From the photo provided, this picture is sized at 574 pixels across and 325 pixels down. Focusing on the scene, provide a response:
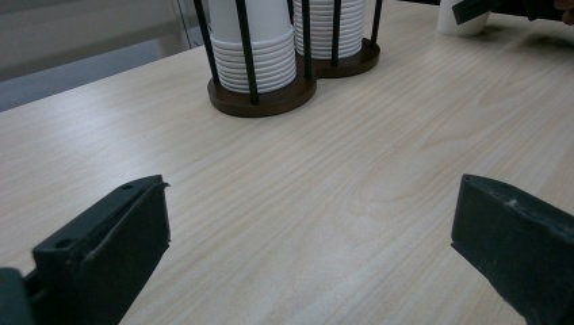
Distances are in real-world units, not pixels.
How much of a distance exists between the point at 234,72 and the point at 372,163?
13.9 cm

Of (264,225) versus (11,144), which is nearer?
(264,225)

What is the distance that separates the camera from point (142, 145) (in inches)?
9.35

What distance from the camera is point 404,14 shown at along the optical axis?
463mm

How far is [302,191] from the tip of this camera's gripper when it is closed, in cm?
7.3

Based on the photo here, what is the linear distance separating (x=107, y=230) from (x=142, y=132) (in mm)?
213

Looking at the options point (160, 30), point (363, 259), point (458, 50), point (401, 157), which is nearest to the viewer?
point (363, 259)

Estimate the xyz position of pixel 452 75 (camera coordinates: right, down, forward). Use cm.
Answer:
(16.7, -8.9, 29.4)

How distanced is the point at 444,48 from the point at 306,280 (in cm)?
33.7

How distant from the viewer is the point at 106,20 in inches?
40.94

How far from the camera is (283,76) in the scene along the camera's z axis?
26.3cm

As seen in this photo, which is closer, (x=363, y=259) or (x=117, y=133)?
(x=363, y=259)

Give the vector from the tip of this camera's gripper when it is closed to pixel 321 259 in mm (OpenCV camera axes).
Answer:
(8, 41, 35)

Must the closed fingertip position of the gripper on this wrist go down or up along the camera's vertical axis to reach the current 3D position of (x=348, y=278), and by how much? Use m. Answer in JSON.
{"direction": "down", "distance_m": 0.048}

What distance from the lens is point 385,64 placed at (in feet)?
1.065

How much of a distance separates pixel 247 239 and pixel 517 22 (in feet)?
1.562

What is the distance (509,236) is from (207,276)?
0.413 feet

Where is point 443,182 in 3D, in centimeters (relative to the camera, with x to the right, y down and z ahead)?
(9.8, 1.2, 18.4)

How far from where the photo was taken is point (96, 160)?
0.741 feet

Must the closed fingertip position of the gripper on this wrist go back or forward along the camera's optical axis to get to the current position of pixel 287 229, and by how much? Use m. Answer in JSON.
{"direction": "forward", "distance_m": 0.051}

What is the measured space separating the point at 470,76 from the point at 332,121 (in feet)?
0.523

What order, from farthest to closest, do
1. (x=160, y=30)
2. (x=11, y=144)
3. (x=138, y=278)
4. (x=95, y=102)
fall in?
(x=160, y=30) > (x=95, y=102) > (x=11, y=144) > (x=138, y=278)

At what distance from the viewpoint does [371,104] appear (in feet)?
0.856

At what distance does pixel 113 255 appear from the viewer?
6.3 centimetres

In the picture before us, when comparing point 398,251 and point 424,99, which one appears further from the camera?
point 424,99

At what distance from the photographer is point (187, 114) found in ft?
0.886

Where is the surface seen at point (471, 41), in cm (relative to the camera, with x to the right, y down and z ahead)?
(22.8, -15.1, 36.1)
